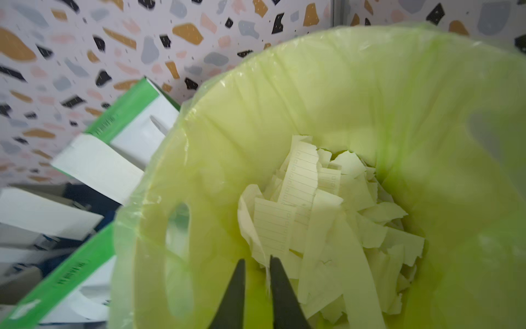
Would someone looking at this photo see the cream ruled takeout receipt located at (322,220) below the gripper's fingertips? No
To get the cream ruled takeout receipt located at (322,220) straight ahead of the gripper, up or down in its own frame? Down
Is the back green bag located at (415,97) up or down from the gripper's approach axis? Up
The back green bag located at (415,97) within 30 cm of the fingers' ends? Yes
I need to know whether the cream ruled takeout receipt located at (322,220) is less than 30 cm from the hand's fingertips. Yes
